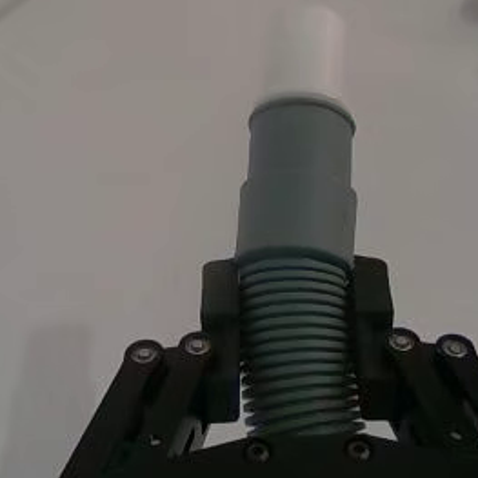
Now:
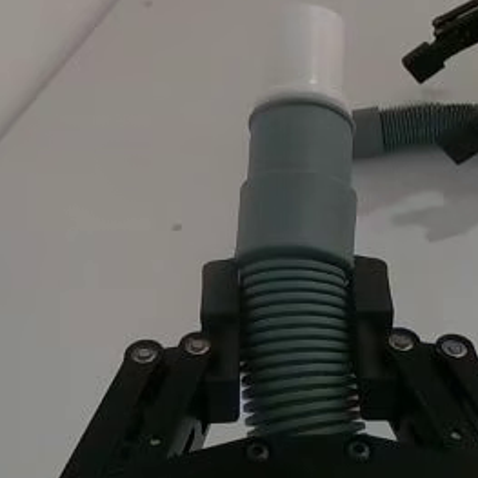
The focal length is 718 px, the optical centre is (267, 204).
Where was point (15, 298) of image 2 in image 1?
[160, 58]
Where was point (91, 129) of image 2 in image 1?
out of view
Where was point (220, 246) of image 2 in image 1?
[380, 66]
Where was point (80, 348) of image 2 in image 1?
[217, 123]
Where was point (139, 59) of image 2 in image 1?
out of view
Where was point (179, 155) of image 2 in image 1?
out of view
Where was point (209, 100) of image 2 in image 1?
out of view
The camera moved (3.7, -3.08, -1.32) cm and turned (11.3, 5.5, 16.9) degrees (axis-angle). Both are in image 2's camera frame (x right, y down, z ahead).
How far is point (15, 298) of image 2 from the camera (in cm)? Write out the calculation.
Same point in image 1: (160, 58)
Lens distortion: small
With the camera's turn undone = (160, 58) rotated by (-11.3, -5.5, -16.9) degrees = (74, 246)
Shift in x = 74 − 15 = 59 px
Pixels from centre = 74 − 267 = -193 px
Depth = (focal length × move right − pixels from centre × move ahead) ÷ shift = (718 × 3.7 − (-193) × (-1.32)) ÷ 59 = (2656.6 − 254.76) ÷ 59 = 2401.84 ÷ 59 = 40.7 cm
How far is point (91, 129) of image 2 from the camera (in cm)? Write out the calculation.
Same point in image 1: out of view, so can't triangulate
Depth ≈ 50.6 cm
